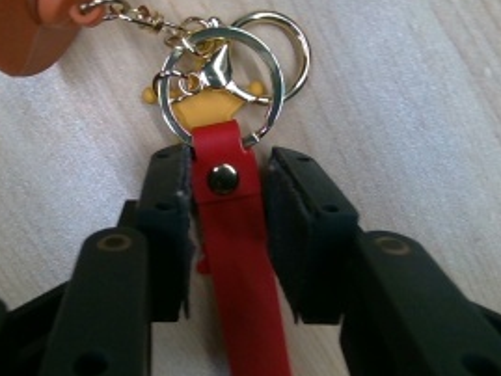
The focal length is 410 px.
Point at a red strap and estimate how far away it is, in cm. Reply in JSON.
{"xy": [230, 211], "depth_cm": 9.7}
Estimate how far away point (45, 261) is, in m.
0.118
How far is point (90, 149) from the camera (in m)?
0.111
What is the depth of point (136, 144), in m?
0.111
